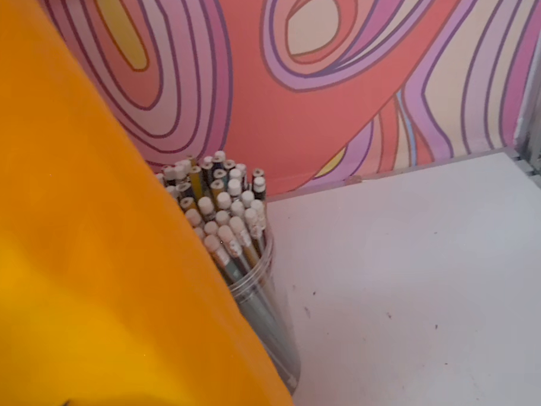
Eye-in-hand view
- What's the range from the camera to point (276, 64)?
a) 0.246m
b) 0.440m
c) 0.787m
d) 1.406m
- b
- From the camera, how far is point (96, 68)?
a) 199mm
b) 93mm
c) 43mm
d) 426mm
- d
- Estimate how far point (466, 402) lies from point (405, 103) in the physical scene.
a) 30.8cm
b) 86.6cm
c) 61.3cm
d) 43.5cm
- a
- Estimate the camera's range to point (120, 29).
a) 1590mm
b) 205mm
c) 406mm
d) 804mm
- c
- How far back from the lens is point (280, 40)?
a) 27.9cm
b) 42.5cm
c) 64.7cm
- b
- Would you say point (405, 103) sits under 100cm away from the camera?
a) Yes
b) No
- a
